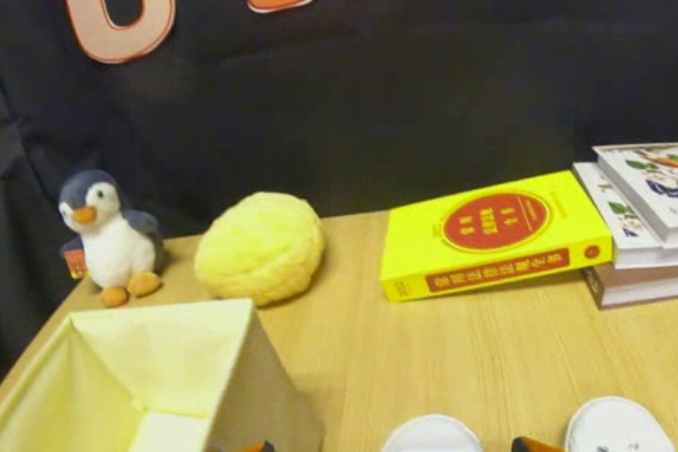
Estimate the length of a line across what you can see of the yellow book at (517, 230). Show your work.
True size ~ 25.7 cm
Edges: (383, 260), (599, 213)
Size in pixels = sqrt((599 - 383)**2 + (260 - 213)**2) = 221 px
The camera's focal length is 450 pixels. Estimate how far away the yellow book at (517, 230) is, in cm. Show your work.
Depth = focal length * true size / size in pixels = 450 * 25.7 / 221 = 52.3 cm
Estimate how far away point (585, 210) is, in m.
0.483
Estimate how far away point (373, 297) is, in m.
0.536
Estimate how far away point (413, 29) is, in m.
0.603
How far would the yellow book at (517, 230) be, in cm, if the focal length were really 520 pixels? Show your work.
Depth = focal length * true size / size in pixels = 520 * 25.7 / 221 = 60.5 cm
